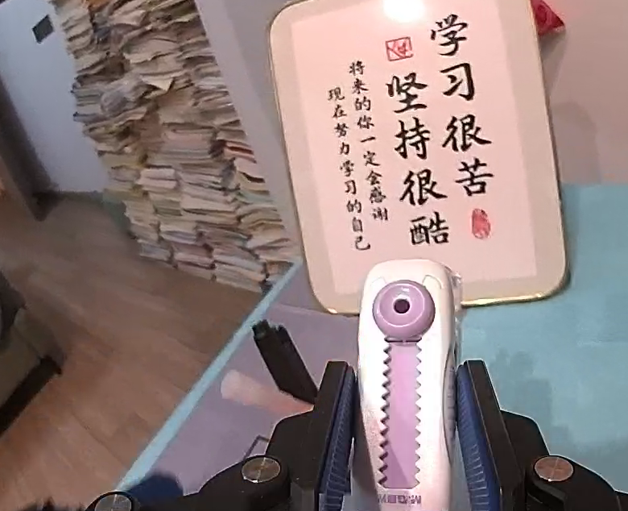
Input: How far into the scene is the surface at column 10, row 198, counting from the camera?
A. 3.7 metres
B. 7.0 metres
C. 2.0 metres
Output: A. 3.7 metres
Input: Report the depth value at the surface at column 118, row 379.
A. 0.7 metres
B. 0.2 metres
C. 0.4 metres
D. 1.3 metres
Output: D. 1.3 metres
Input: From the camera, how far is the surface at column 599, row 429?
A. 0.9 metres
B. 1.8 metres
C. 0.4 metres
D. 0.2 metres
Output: D. 0.2 metres
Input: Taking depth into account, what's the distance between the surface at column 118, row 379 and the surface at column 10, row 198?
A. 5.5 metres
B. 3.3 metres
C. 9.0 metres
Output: B. 3.3 metres
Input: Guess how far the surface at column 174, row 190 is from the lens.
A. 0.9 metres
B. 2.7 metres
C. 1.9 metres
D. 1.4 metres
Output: D. 1.4 metres
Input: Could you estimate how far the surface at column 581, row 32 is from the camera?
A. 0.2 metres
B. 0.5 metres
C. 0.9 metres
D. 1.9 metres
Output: B. 0.5 metres
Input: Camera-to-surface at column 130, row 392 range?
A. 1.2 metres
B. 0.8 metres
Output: A. 1.2 metres
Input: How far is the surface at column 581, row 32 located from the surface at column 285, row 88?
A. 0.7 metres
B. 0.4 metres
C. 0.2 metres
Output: B. 0.4 metres
